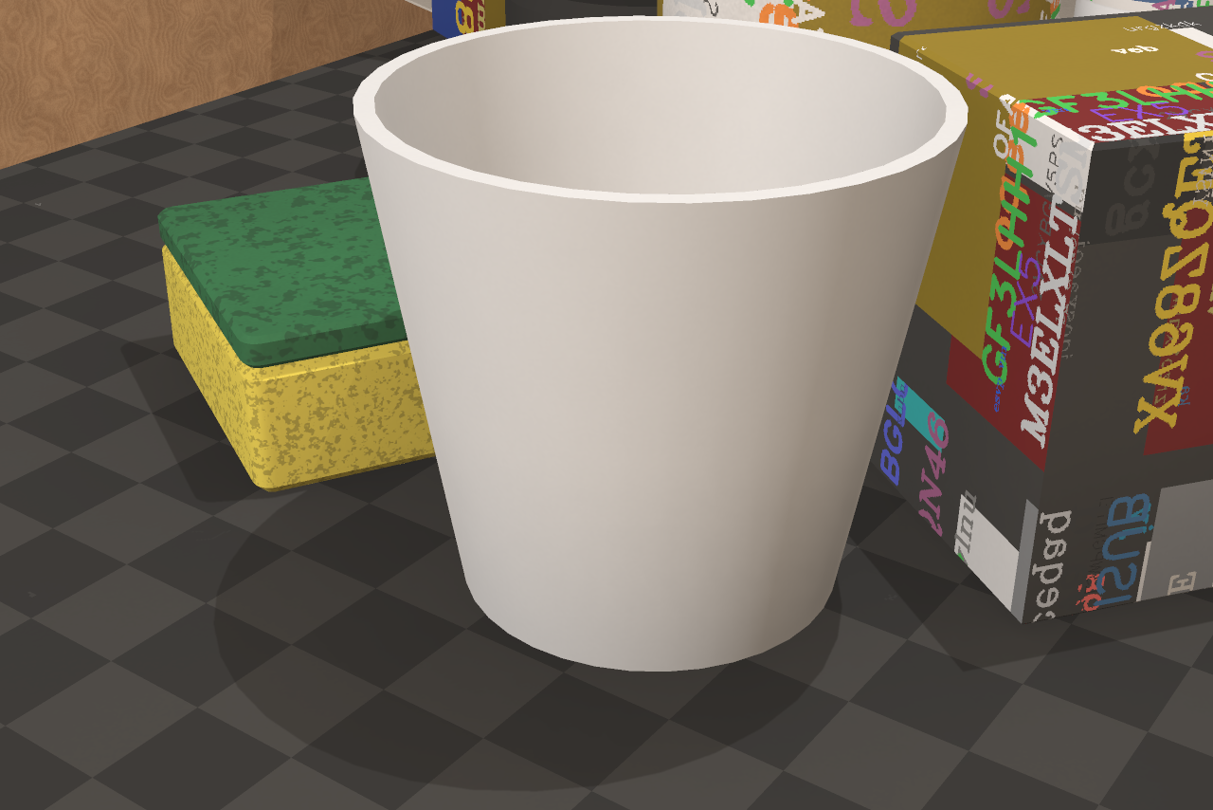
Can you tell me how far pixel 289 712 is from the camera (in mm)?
240

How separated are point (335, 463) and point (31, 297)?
11.3 centimetres

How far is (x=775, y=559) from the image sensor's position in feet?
0.794

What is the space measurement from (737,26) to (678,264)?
0.268 ft

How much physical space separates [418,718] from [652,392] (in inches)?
2.40

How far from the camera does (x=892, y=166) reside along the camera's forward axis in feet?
0.698

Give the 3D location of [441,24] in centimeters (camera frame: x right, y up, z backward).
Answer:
(-5.5, 12.7, -55.4)

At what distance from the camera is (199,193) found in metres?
0.427

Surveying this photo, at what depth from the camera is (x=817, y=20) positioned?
0.330 m

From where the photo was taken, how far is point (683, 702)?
24.3 centimetres

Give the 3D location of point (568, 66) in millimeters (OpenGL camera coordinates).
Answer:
(-6, 56, -275)

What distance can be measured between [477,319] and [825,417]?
0.050m

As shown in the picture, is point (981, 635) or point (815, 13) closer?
point (981, 635)

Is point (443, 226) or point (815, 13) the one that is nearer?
point (443, 226)

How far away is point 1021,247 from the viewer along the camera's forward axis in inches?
9.55

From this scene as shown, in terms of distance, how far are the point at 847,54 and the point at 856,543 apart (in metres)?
0.081

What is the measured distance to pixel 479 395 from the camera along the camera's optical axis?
0.753ft

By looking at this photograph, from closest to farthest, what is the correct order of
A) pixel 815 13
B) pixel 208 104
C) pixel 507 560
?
pixel 507 560 → pixel 815 13 → pixel 208 104

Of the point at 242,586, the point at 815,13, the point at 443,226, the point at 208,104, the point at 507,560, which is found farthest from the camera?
the point at 208,104

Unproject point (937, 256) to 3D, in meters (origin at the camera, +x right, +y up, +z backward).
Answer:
(0.053, 0.024, -0.267)

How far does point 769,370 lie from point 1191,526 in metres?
0.084

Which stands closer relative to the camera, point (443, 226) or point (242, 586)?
point (443, 226)

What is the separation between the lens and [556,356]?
8.56 inches
